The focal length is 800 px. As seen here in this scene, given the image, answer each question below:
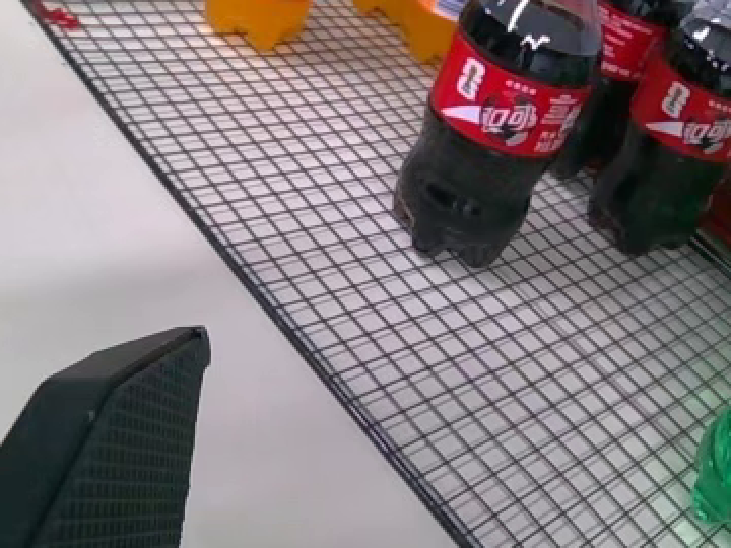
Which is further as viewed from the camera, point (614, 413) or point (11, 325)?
point (614, 413)

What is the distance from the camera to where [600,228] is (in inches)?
17.27

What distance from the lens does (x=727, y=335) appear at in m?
0.402

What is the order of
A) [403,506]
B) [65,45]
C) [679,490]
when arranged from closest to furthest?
1. [403,506]
2. [679,490]
3. [65,45]

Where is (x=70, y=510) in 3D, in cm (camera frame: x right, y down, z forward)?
(-2.4, 1.9, 6.5)

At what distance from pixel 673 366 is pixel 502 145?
0.454ft

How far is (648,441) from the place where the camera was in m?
0.325

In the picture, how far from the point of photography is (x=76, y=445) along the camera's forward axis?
69 millimetres

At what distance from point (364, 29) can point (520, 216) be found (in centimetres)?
22.2

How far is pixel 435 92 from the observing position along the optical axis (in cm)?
33.6

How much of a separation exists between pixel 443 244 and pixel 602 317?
0.087 metres

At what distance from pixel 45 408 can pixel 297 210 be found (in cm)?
29.5

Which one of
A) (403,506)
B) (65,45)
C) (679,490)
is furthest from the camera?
(65,45)

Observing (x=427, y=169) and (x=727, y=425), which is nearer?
(x=727, y=425)

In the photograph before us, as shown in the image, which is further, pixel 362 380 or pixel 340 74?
pixel 340 74

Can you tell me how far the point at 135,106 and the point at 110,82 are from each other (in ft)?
0.073

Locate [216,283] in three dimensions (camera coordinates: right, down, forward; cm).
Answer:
(-5.7, 0.3, 31.4)

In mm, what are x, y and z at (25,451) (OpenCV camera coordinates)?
(-29, 15, 69)

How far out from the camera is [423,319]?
1.111 feet

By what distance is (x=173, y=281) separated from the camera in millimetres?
308

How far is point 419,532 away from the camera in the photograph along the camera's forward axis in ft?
0.847

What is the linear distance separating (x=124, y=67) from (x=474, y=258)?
19.7 centimetres

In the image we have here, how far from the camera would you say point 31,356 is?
0.265 meters
